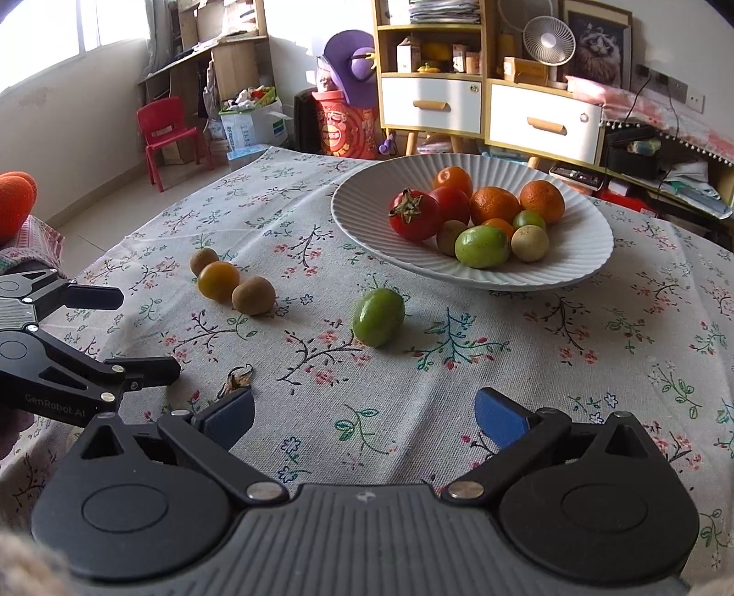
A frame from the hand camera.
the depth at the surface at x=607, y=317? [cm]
18.0 centimetres

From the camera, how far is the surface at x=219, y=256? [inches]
10.9 inches

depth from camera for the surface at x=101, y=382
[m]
0.130 metres

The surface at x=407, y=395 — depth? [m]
0.160 metres

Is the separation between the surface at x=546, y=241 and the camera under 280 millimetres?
Yes

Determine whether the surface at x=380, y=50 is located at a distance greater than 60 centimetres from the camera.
Yes

